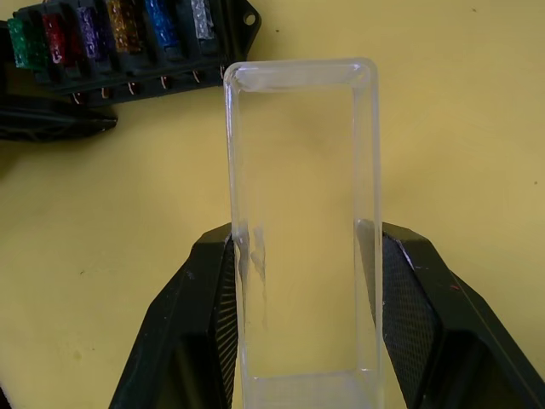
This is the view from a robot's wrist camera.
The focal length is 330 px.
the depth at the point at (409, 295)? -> Roughly 6.9 cm.
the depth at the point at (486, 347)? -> Roughly 5.7 cm.
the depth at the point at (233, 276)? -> Roughly 8.1 cm.
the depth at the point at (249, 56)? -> Roughly 16.4 cm.
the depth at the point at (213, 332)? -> Roughly 6.0 cm.
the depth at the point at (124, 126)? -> Roughly 17.7 cm.
